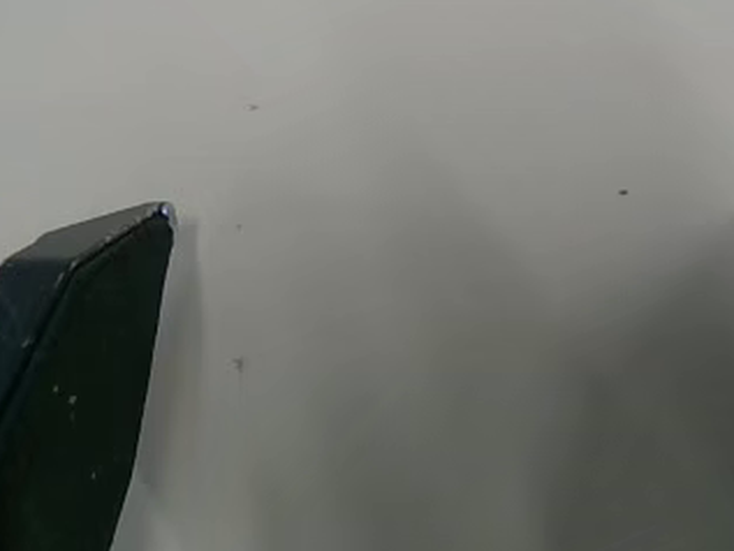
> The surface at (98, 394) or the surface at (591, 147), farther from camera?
The surface at (591, 147).
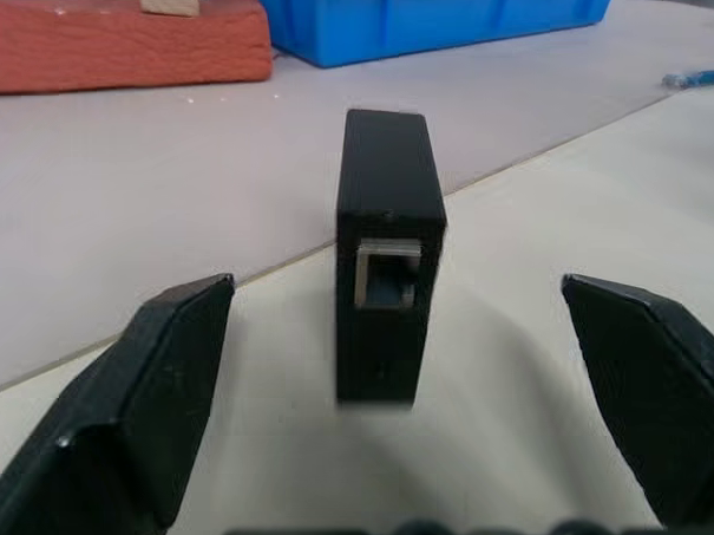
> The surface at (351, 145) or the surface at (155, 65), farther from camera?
The surface at (155, 65).
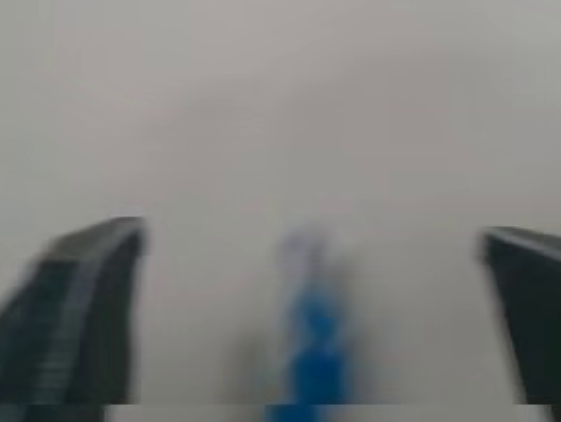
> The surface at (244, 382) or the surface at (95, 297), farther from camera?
The surface at (244, 382).
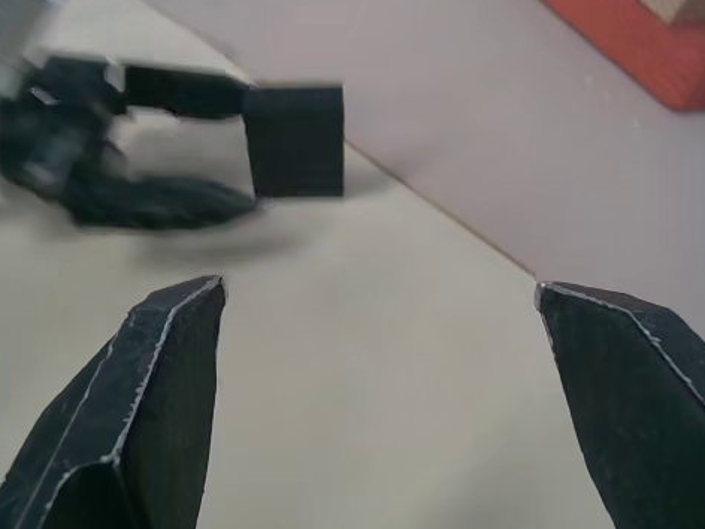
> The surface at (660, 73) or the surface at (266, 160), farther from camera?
The surface at (660, 73).
